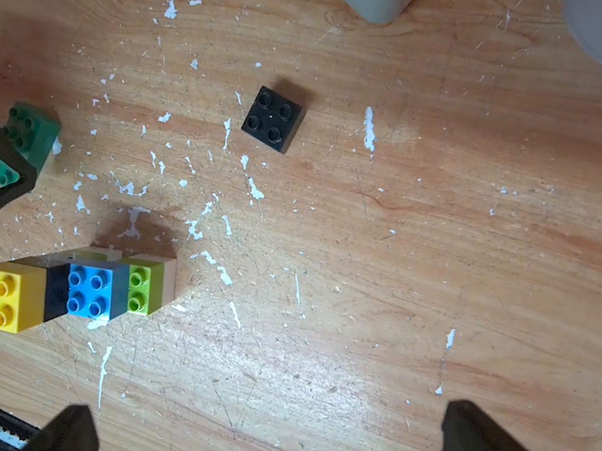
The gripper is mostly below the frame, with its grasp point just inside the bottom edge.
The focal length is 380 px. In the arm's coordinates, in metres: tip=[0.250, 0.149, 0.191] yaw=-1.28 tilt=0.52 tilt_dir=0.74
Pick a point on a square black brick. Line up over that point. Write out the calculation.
Square black brick: pixel (274, 118)
Going straight down, the gripper lands at: (332, 284)
Offset right in the picture ≈ -0.037 m
Offset up in the picture ≈ 0.105 m
Picture right, in the arm's axes = (cos(yaw), sin(yaw)) = (cos(-1.28), sin(-1.28)) = (0.287, -0.958)
Picture up, in the arm's axes = (-sin(yaw), cos(yaw)) = (0.958, 0.287)
Move = offset right * picture right + offset up * picture up = -0.037 * (0.287, -0.958) + 0.105 * (0.958, 0.287) = (0.090, 0.066) m
New position = tip + move = (0.250, 0.149) + (0.090, 0.066) = (0.340, 0.215) m
Distance to move = sqrt(0.090^2 + 0.066^2) = 0.112 m
Lined up to begin with (within 0.02 m)? 0.112 >= 0.02, so no
